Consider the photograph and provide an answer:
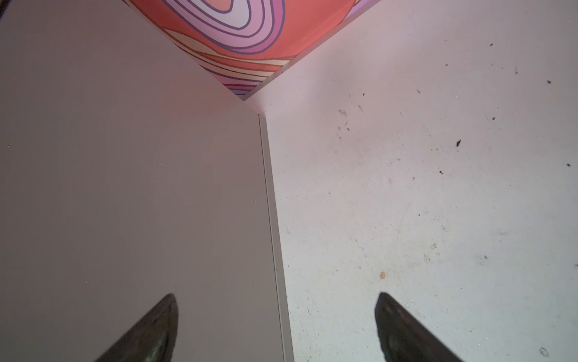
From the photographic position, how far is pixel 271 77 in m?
0.49

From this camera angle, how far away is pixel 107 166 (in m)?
0.17

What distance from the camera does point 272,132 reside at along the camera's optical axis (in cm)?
42.9

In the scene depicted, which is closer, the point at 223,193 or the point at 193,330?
the point at 193,330

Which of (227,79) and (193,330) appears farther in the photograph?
(227,79)

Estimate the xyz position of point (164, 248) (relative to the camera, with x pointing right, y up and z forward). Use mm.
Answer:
(-117, -59, 195)

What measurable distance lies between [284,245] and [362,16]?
0.39 meters

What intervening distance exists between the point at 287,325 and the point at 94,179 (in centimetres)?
28.7

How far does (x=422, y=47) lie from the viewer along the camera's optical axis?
1.046 feet

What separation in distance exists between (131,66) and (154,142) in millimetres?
79

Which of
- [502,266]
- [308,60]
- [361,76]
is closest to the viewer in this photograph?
[502,266]

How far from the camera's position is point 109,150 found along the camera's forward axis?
0.575 feet

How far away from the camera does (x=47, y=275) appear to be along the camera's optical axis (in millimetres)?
123

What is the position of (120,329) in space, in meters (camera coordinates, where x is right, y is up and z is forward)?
(-0.123, -0.101, 0.149)

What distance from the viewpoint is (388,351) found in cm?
8.7

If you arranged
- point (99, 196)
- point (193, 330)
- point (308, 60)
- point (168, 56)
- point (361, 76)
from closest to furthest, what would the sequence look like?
point (99, 196), point (193, 330), point (168, 56), point (361, 76), point (308, 60)

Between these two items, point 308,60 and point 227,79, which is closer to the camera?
point 308,60

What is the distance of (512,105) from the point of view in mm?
252

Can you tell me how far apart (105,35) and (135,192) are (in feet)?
0.50

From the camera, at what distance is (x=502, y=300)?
0.22 m

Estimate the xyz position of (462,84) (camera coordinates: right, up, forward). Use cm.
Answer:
(20.9, 10.9, 28.1)

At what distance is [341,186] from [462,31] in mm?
239

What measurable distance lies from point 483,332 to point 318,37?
0.48 m
